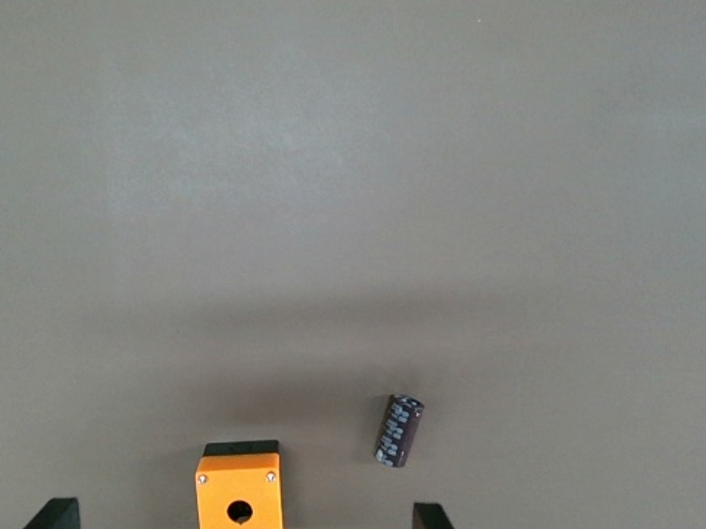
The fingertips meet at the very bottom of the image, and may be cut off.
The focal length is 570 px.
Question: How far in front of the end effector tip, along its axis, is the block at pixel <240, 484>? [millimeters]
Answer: 314mm

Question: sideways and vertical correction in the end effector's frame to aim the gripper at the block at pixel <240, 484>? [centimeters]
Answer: 2.8cm left; 12.8cm down

